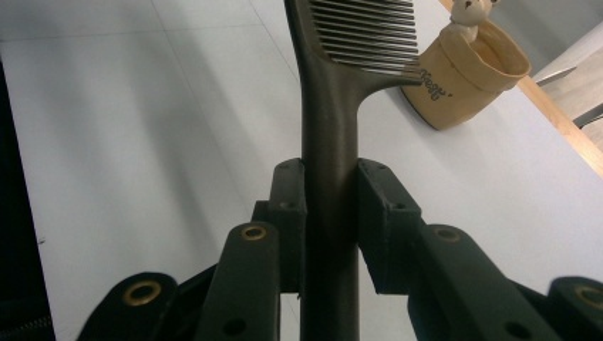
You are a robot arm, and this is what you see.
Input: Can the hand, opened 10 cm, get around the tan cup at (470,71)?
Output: yep
